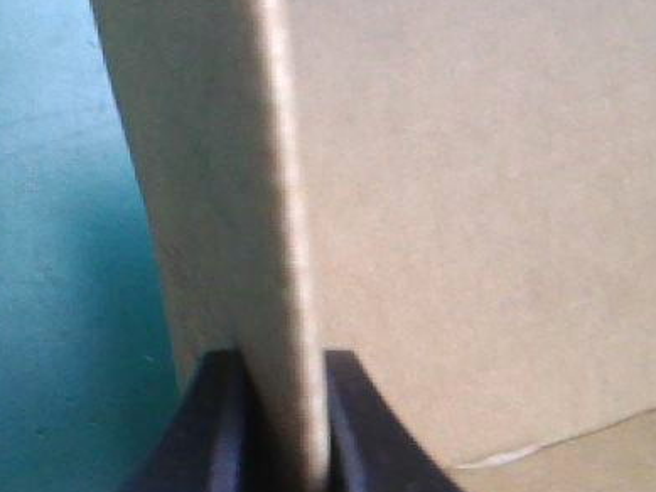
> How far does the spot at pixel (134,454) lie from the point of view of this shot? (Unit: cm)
29.0cm
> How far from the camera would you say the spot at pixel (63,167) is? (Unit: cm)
29.5cm
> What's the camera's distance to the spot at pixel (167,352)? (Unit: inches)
11.8in
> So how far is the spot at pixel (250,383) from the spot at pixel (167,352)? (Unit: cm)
19.8cm
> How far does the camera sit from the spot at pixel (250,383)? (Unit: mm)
108mm
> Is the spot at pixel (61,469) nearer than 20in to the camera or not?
yes
